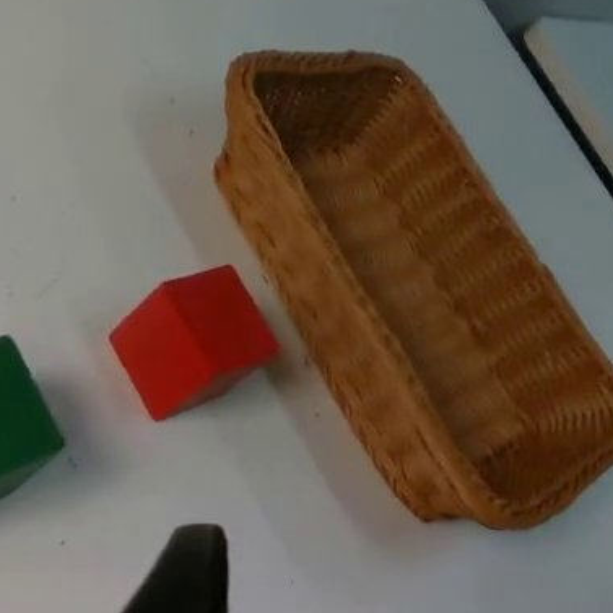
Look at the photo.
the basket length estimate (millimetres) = 301
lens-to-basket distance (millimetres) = 553
